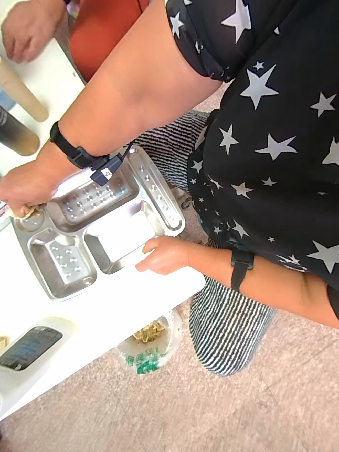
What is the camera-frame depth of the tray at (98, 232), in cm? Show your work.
Edges: (28, 262), (168, 187)
Actual size across the line of sight ≈ 36.4 cm
Size in pixels = √((168 − 28)² + (262 − 187)²) = 159 px
Focal length ≈ 170 px
Depth = focal length × actual size / size in pixels = 170 × 36.4 / 159 = 38.9 cm
